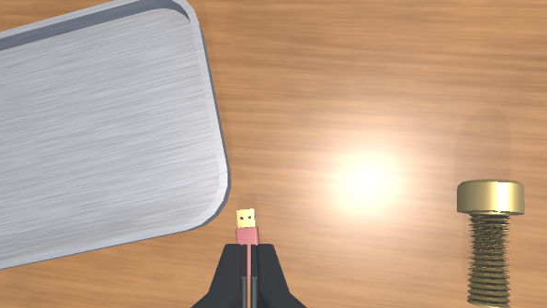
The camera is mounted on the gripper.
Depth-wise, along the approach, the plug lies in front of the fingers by 95 mm.
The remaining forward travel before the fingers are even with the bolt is 70 mm.
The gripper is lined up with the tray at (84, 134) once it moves 121 mm to the left and 33 mm up.
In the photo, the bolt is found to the right of the gripper.
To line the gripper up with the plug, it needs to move 1 mm to the left.
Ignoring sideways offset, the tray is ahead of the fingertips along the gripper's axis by 139 mm.
